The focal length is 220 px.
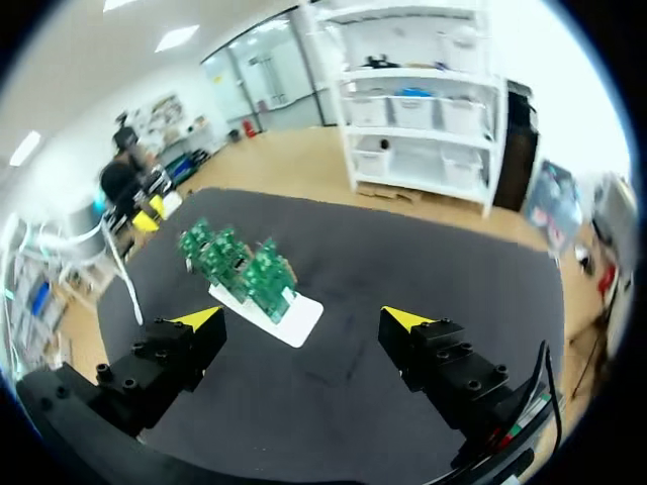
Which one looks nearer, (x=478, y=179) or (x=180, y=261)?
(x=180, y=261)

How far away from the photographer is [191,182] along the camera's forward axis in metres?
3.147

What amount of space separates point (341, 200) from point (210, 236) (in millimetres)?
1506

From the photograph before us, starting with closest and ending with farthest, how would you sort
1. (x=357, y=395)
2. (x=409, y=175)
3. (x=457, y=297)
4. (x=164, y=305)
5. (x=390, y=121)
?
1. (x=357, y=395)
2. (x=457, y=297)
3. (x=164, y=305)
4. (x=390, y=121)
5. (x=409, y=175)

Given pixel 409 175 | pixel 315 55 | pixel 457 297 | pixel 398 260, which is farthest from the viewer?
pixel 315 55

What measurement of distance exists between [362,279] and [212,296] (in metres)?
0.287

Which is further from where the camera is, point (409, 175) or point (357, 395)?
point (409, 175)

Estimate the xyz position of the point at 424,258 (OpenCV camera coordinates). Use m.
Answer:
(0.197, 0.039, 0.328)

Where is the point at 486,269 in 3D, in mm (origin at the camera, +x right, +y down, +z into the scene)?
(305, 58, 269)

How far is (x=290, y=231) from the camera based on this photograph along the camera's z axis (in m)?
0.462

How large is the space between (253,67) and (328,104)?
1.735m

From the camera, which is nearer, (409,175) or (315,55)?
(409,175)

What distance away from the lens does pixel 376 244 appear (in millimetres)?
380

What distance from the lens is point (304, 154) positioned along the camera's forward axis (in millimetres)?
2641

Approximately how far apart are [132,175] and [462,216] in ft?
5.715

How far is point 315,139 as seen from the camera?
2.935m

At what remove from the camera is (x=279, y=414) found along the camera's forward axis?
0.206 m

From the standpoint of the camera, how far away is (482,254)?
0.290 m

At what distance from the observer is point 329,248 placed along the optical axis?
1.323 ft

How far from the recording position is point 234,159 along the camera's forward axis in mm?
3316

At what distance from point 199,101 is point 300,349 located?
524.1 cm

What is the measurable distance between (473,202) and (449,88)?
923 mm

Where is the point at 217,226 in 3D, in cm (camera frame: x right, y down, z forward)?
(-25.5, -2.4, 55.8)
